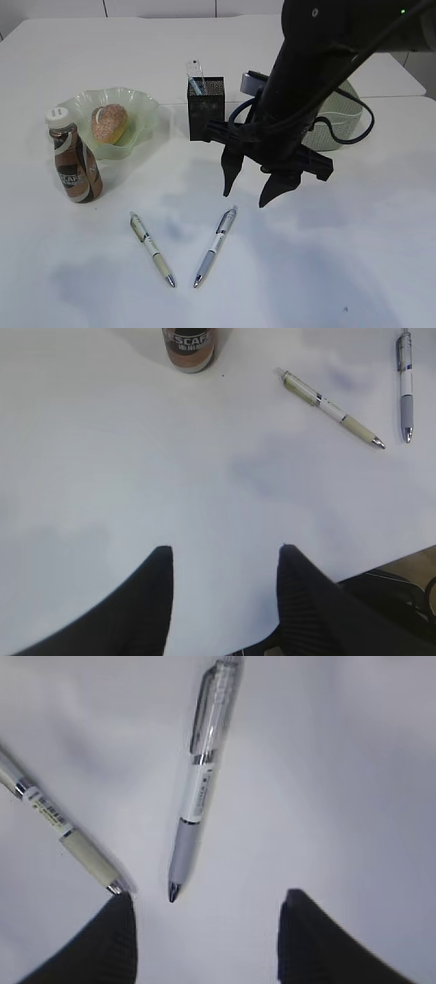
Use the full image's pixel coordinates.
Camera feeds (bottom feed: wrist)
Q: What depth would a depth sensor at the camera report for the cream pen at (41,808)? Reply in plain English.
A: The camera sees the cream pen at (41,808) at a depth of 258mm.
Q: Please tell me the depth of the grey pen at (201,786) as seen from the camera. Reply in plain English.
A: The grey pen at (201,786) sits 229mm from the camera.
Q: When you look at this picture and think about how far things are from the camera, which would you say is nearer, the spot at pixel (299,686) or the spot at pixel (283,862)? Reply in plain English.
A: In the comparison between the spot at pixel (299,686) and the spot at pixel (283,862), the closer to the camera is the spot at pixel (299,686).
Q: Check which of the spot at pixel (62,754) and the spot at pixel (177,659) is farther from the camera. Reply in plain English.
A: Of the spot at pixel (62,754) and the spot at pixel (177,659), the one farther from the camera is the spot at pixel (62,754).
Q: How far is the spot at pixel (181,728) from where the picture was taken? Reply in plain English.
A: The depth of the spot at pixel (181,728) is 231mm.
Q: Camera distance of the spot at pixel (66,665)? Reply in plain English.
A: The spot at pixel (66,665) lies at roughly 235mm from the camera.
